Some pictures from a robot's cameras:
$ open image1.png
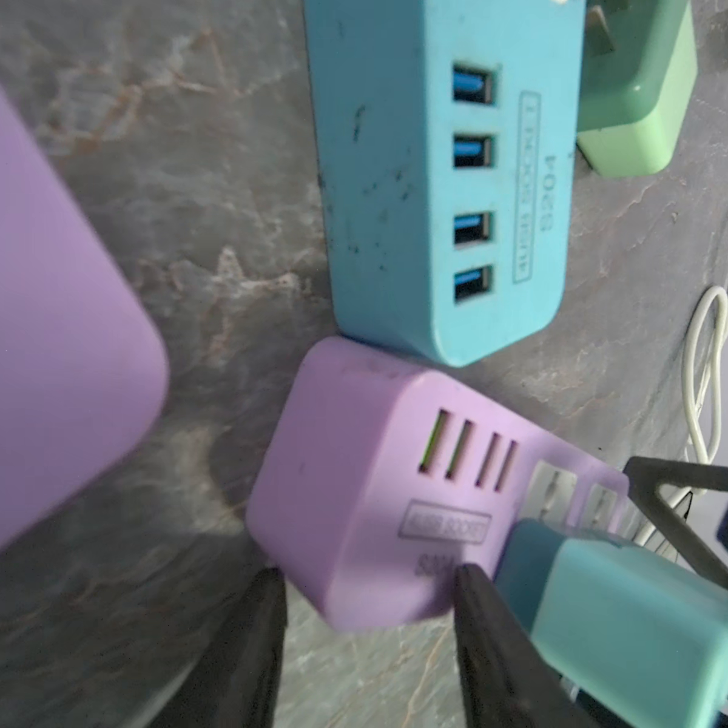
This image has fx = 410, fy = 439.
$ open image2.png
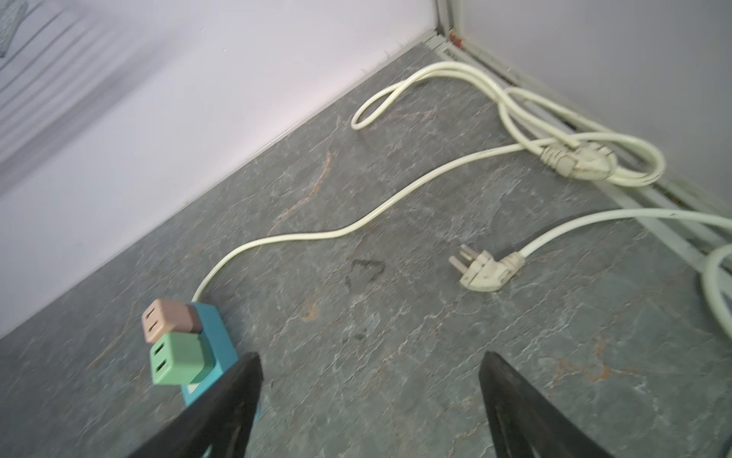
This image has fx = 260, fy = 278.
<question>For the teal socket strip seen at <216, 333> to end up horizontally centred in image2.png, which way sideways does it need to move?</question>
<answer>Right</answer>
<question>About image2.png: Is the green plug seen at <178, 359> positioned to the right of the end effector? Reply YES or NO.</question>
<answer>NO</answer>
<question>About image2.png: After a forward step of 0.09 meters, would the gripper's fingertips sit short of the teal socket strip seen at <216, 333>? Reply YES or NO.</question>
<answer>YES</answer>
